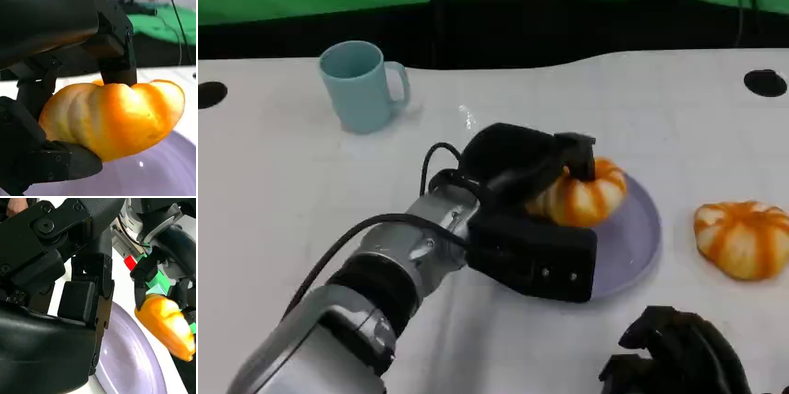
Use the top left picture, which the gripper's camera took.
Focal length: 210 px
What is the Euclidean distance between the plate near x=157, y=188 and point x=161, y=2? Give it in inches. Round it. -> 52 inches.
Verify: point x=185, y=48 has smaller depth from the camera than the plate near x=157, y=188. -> No.
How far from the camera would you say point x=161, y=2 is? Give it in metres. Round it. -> 1.27 metres.
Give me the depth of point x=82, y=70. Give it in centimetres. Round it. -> 47 centimetres.
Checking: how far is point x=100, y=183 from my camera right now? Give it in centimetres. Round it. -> 21 centimetres.
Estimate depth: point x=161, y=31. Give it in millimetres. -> 510 millimetres.
